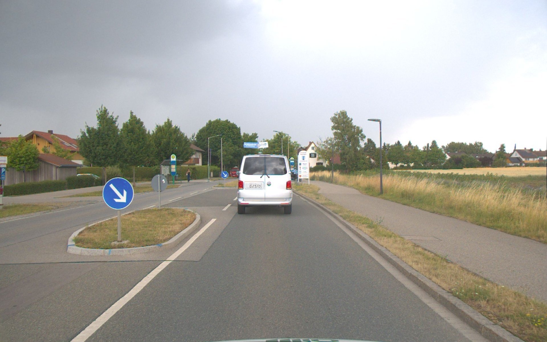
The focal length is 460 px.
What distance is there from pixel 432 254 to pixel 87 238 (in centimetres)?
696

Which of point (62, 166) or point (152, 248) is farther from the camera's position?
point (62, 166)

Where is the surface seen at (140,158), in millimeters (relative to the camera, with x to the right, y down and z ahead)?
(-12930, -927, 43374)

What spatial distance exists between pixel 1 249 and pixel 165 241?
11.0ft

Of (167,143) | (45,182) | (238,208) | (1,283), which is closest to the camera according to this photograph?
(1,283)

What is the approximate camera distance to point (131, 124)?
143 ft

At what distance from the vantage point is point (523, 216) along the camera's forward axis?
12.8 meters

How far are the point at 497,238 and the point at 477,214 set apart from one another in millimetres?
3778

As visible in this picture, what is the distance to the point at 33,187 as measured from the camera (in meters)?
36.3

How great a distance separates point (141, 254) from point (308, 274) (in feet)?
11.0

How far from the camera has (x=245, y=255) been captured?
821 cm

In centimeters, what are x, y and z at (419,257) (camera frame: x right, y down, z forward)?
(234, 141, 761)

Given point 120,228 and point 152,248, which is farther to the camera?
point 120,228

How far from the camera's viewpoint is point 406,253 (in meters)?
7.91

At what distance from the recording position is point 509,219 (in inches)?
494

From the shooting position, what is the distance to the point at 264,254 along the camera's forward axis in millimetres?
8394

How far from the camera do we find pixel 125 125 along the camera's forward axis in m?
43.2

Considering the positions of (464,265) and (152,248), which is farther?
(152,248)

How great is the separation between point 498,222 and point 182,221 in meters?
8.70

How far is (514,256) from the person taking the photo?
8.00 meters

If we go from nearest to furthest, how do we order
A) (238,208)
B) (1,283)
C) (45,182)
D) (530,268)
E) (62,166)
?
(1,283)
(530,268)
(238,208)
(45,182)
(62,166)

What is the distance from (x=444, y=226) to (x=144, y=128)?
36.9m

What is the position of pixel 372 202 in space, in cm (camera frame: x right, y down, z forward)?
(433, 149, 2115)
